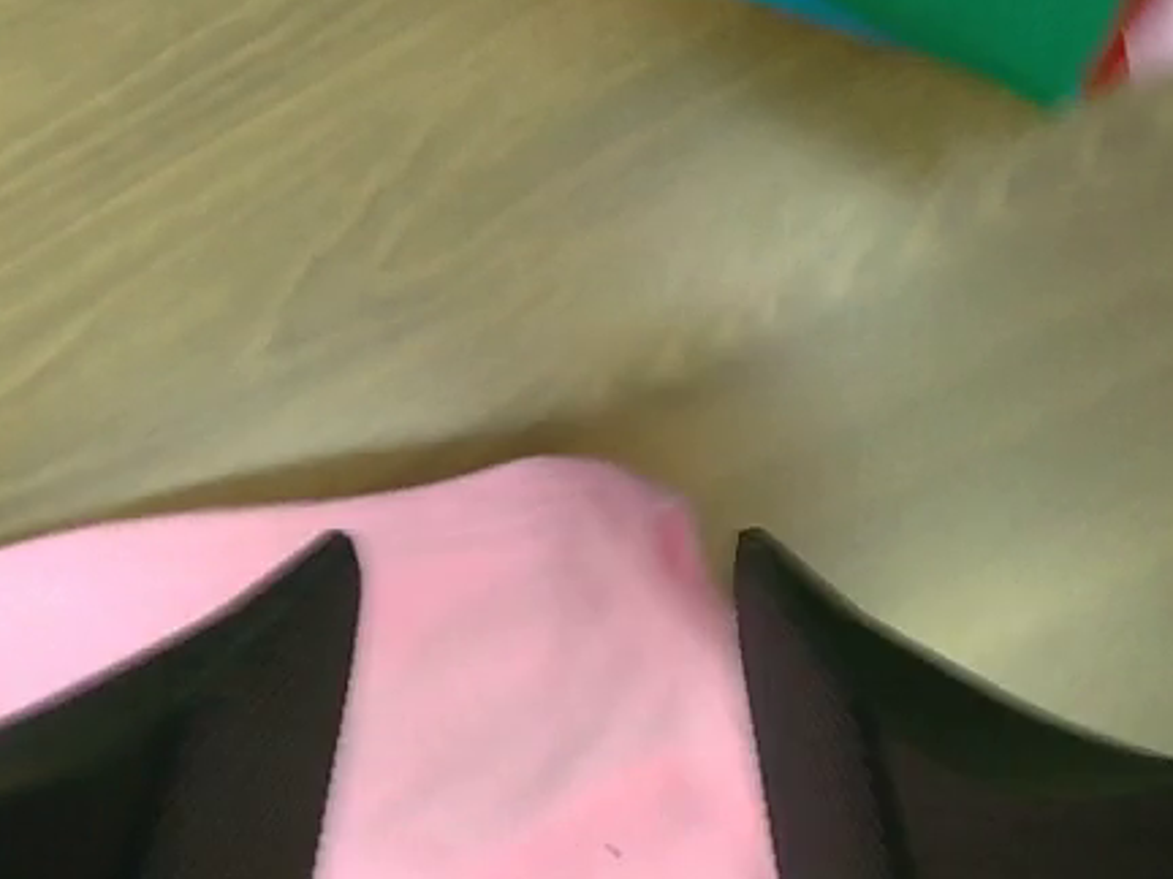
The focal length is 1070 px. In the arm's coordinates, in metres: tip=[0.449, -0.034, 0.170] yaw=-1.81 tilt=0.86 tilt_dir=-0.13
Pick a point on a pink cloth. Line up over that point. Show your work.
Pink cloth: at (549, 864)
Going straight down, the gripper lands at: (627, 478)
Gap right in the image ≈ -0.024 m
Gap up in the image ≈ -0.113 m
Image right, in the arm's axes = (cos(yaw), sin(yaw)) = (cos(-1.81), sin(-1.81)) = (-0.237, -0.972)
Image up, in the arm's axes = (-sin(yaw), cos(yaw)) = (0.972, -0.237)
Move = gap right · image right + gap up · image up = -0.024 · (-0.237, -0.972) + (-0.113) · (0.972, -0.237) = (-0.104, 0.050) m
Target = tip + move = (0.449, -0.034) + (-0.104, 0.050) = (0.345, 0.016) m
Length of the move = √((-0.104)² + 0.050²) = 0.115 m
Lined up before moving (within 0.02 m)? 0.115 ≥ 0.02, so no
